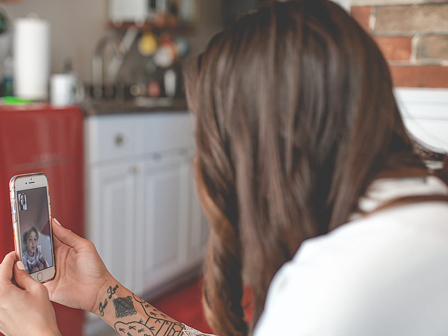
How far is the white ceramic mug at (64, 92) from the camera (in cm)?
202.0
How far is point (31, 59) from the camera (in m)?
2.074
